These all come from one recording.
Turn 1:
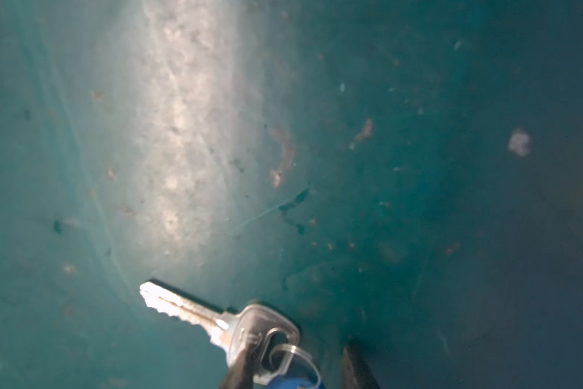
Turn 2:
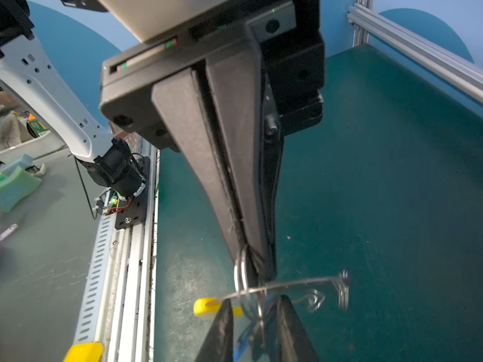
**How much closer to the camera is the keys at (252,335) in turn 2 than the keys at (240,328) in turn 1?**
0.8 inches

